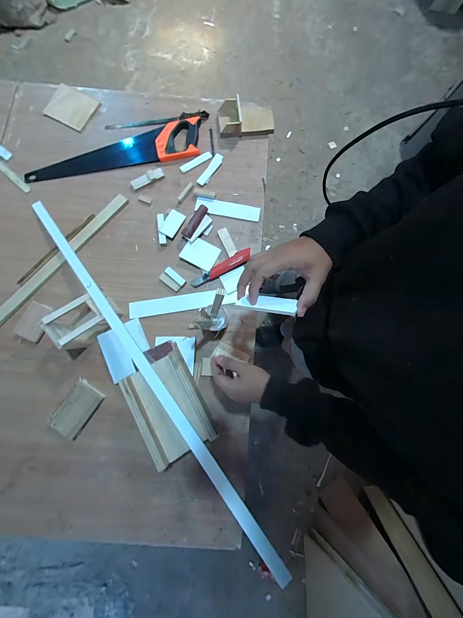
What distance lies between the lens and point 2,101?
2.541 feet

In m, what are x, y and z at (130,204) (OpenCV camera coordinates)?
(-0.284, -0.310, 0.709)

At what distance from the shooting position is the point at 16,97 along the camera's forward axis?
0.769m

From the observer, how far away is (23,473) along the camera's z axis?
2.220 ft

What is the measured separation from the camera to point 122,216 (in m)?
0.706

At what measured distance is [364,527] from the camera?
116.3 cm

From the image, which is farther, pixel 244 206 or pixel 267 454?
pixel 267 454

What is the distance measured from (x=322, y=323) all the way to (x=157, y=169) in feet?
2.088

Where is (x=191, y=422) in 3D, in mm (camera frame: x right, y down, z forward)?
(-78, 230, 555)

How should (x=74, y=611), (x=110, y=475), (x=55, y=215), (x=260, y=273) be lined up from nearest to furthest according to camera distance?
(x=260, y=273), (x=110, y=475), (x=55, y=215), (x=74, y=611)

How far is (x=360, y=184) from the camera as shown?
1.442 meters

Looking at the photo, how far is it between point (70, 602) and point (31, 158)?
1.870m

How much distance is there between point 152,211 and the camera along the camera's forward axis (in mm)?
711

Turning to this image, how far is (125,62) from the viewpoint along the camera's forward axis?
5.266 feet

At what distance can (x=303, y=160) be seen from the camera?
1.478 meters

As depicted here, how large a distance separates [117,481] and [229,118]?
3.321 feet

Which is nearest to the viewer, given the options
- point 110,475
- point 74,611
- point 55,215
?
point 110,475

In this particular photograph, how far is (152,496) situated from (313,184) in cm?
163.4

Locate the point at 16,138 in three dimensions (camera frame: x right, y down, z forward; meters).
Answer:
(-0.652, -0.532, 0.756)

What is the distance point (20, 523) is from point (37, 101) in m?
1.145

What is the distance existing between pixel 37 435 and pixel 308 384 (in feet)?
2.253

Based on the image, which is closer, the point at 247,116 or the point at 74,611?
the point at 247,116

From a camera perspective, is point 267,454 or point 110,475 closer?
point 110,475
